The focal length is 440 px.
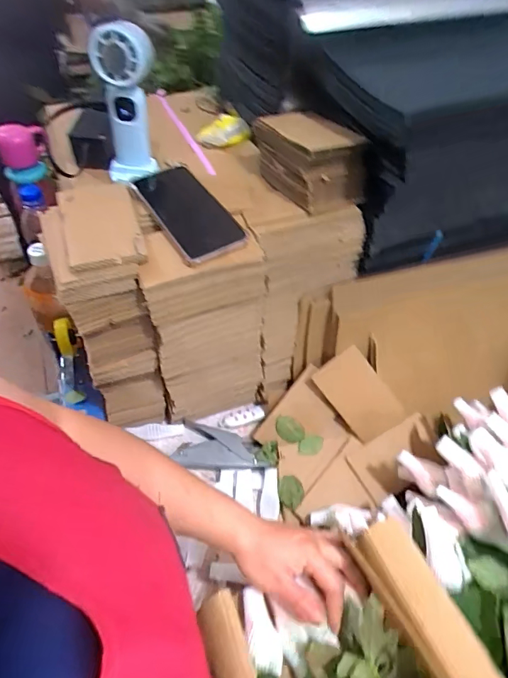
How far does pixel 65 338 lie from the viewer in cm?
65.0

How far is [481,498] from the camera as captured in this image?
0.486 meters

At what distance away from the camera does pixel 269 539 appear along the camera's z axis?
426 millimetres

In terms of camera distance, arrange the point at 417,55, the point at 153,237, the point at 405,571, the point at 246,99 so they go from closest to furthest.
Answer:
the point at 405,571, the point at 153,237, the point at 417,55, the point at 246,99

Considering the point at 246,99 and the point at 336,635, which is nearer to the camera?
the point at 336,635

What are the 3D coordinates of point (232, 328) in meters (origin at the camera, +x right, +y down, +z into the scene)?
(-0.029, -0.014, 0.588)

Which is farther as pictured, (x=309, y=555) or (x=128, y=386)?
(x=128, y=386)

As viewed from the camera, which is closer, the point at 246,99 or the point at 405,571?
the point at 405,571

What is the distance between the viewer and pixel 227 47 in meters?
0.690

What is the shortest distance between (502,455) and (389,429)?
0.204m

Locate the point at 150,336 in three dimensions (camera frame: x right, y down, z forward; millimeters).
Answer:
(-128, -4, 545)

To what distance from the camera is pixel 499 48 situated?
1.975ft

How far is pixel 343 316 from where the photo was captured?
2.016 feet

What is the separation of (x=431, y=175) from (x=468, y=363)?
0.358 metres

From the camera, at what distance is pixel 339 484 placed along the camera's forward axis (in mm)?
632

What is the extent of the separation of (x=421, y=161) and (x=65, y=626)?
0.509 m

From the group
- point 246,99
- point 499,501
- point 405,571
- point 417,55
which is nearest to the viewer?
point 405,571

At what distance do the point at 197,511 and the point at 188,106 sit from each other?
0.713 m

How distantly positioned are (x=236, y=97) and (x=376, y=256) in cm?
39.2

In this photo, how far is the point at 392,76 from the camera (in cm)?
57.3

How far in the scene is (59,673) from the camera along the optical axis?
16.6cm

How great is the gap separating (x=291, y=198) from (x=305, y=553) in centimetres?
41.3

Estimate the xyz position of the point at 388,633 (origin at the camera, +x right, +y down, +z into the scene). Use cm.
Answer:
(11.8, 25.8, 38.5)
